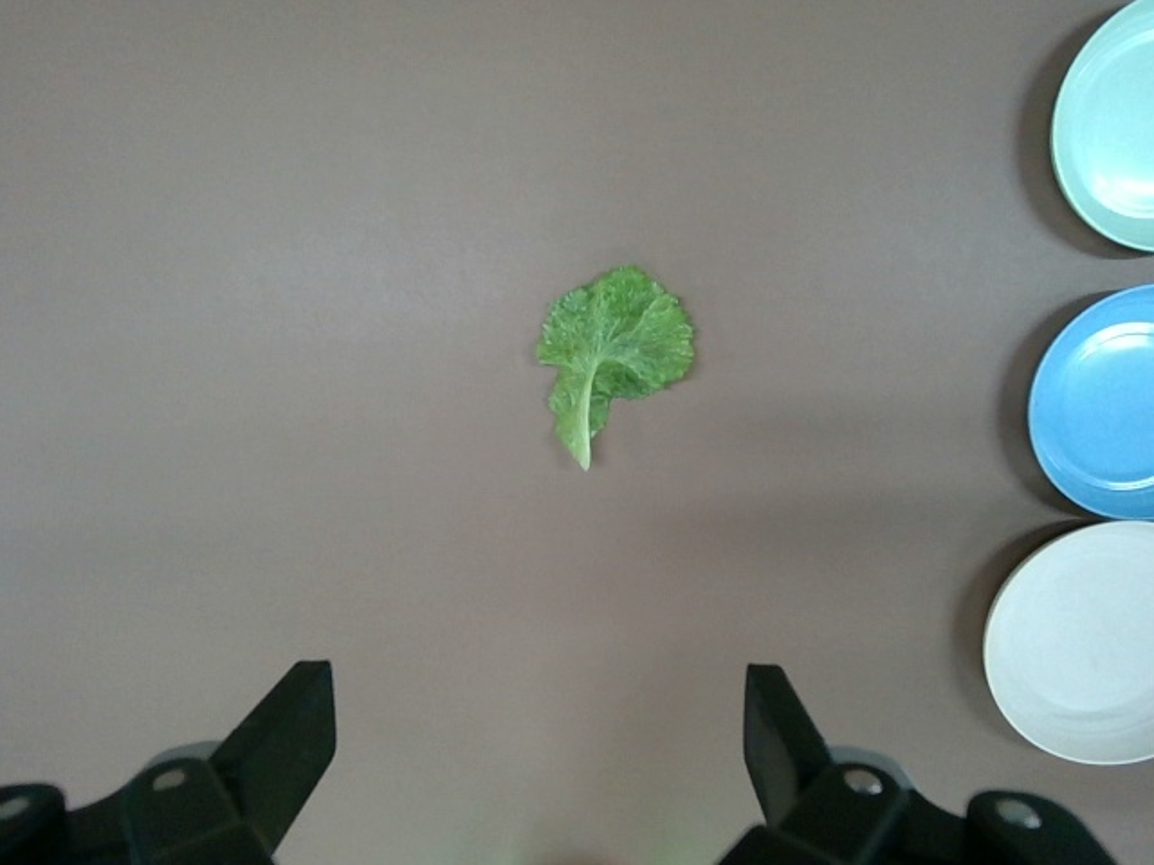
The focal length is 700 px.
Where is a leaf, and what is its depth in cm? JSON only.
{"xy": [615, 334], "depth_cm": 59.4}
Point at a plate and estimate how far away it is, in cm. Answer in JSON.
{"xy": [1071, 613], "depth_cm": 61.5}
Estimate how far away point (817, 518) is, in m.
0.624
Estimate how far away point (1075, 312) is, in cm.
58.8
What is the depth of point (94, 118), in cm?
59.1
